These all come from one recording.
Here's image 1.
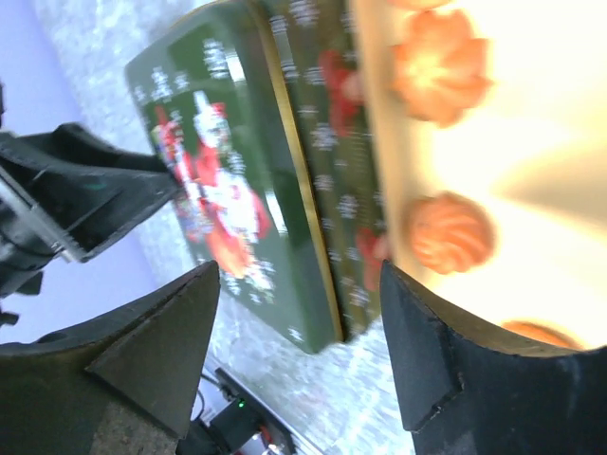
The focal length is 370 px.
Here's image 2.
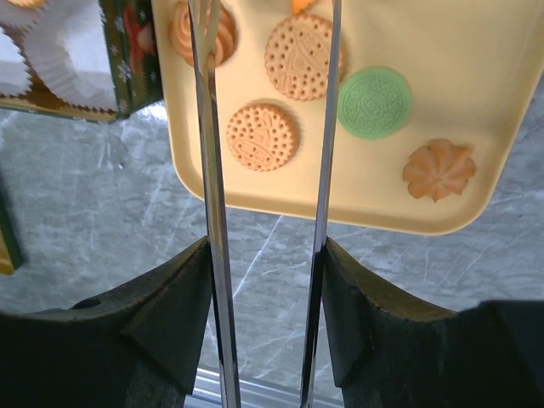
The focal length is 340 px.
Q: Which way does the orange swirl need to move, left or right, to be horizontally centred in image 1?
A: left
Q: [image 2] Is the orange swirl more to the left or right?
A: left
